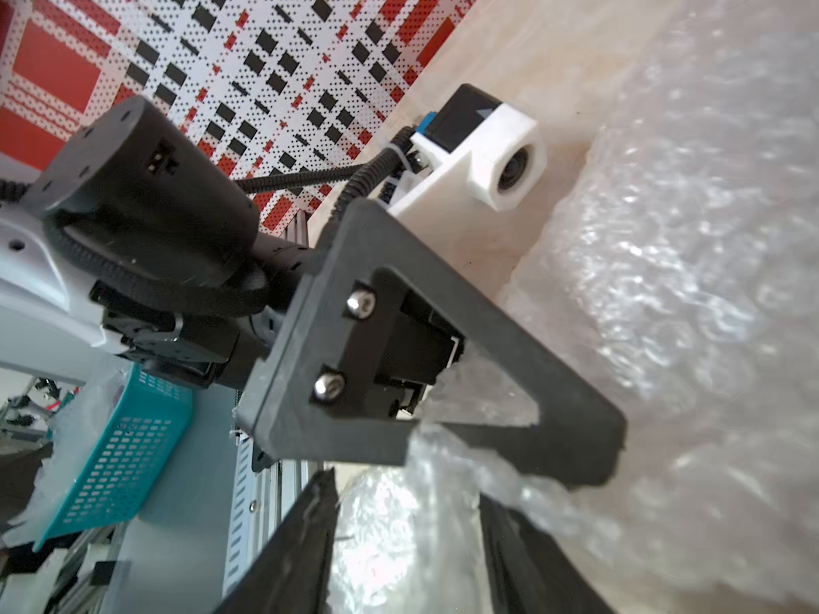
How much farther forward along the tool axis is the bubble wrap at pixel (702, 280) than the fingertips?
1.1cm

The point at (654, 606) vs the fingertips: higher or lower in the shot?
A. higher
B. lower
B. lower

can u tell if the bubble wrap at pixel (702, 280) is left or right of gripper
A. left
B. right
B. right

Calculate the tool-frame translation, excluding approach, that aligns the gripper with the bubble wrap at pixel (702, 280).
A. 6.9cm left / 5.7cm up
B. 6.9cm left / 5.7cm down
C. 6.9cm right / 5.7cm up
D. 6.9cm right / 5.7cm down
C. 6.9cm right / 5.7cm up

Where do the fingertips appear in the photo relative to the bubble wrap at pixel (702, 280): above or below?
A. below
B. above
A. below

